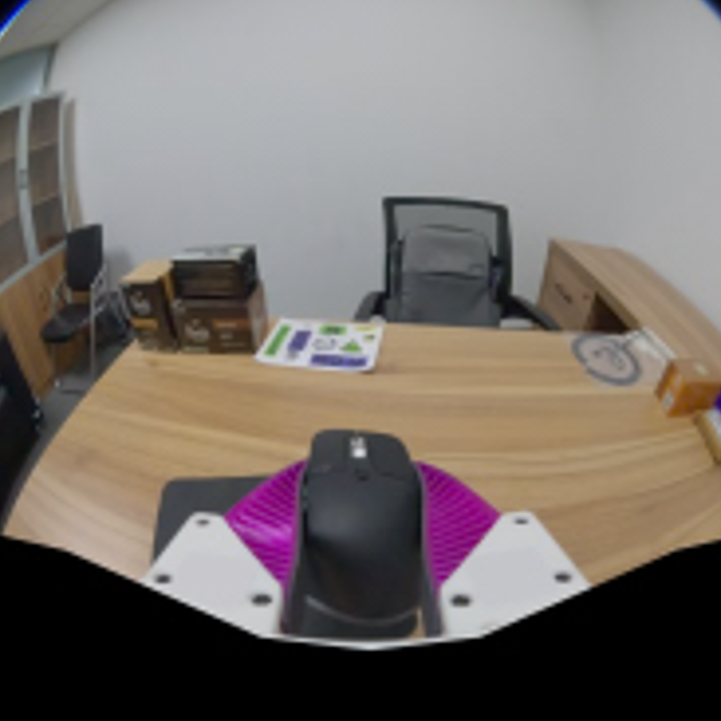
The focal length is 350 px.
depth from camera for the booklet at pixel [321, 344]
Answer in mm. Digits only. 600
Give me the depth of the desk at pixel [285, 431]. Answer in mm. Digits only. 438
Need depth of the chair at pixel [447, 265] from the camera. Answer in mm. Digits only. 958
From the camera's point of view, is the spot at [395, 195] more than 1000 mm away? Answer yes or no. Yes
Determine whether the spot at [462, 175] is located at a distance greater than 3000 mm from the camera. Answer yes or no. No
